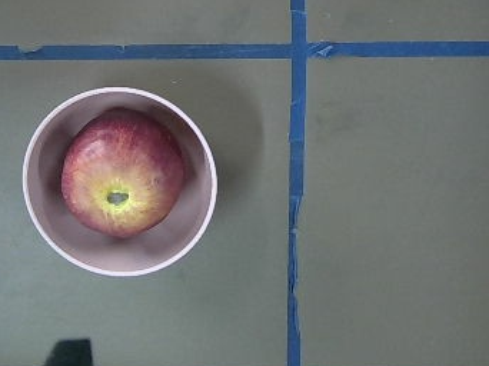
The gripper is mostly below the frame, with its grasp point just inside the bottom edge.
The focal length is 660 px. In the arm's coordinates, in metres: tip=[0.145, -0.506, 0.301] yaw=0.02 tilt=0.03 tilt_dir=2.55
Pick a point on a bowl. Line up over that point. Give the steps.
Bowl: pixel (103, 253)
Where the gripper would land: (274, 159)
Gap right in the picture ≈ -0.112 m
Gap up in the picture ≈ -0.054 m
Picture right, in the arm's axes = (cos(yaw), sin(yaw)) = (cos(0.02), sin(0.02)) = (1.000, 0.020)
Picture up, in the arm's axes = (-sin(yaw), cos(yaw)) = (-0.020, 1.000)
Move = gap right × picture right + gap up × picture up = -0.112 × (1.000, 0.020) + (-0.054) × (-0.020, 1.000) = (-0.111, -0.056) m
New position = tip + move = (0.145, -0.506) + (-0.111, -0.056) = (0.034, -0.562) m
Distance to move = √((-0.111)² + (-0.056)²) = 0.124 m
Lined up before the move (within 0.02 m)? 0.124 ≥ 0.02, so no
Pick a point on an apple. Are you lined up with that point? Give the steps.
Apple: pixel (122, 175)
Where the gripper would land: (274, 159)
Gap right in the picture ≈ -0.090 m
Gap up in the picture ≈ 0.003 m
Picture right, in the arm's axes = (cos(yaw), sin(yaw)) = (cos(0.02), sin(0.02)) = (1.000, 0.020)
Picture up, in the arm's axes = (-sin(yaw), cos(yaw)) = (-0.020, 1.000)
Move = gap right × picture right + gap up × picture up = -0.090 × (1.000, 0.020) + 0.003 × (-0.020, 1.000) = (-0.090, 0.001) m
New position = tip + move = (0.145, -0.506) + (-0.090, 0.001) = (0.055, -0.505) m
Distance to move = √((-0.090)² + 0.001²) = 0.090 m
Lined up (within 0.02 m)? 0.090 ≥ 0.02, so no
